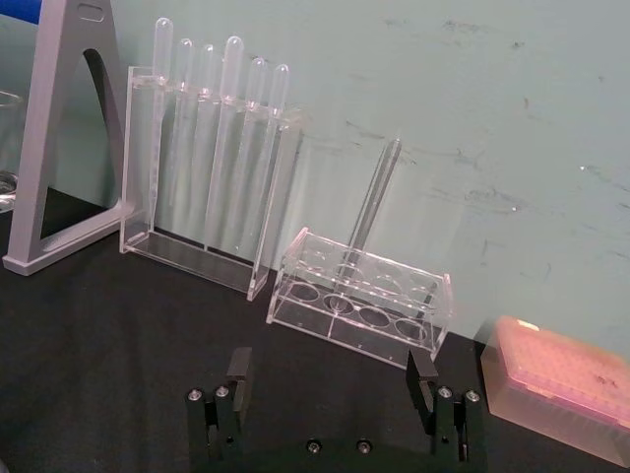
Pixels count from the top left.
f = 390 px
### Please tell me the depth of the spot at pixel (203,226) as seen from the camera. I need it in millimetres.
I'd estimate 453 millimetres.

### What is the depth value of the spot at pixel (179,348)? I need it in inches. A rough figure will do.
The camera is 12 inches from the spot at pixel (179,348).

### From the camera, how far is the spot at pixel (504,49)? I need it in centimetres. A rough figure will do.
Roughly 32 centimetres from the viewpoint.

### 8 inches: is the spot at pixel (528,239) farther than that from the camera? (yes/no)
Yes

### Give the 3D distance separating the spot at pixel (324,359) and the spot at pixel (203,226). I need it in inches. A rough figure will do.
About 9 inches apart.

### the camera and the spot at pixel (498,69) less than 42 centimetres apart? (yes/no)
Yes

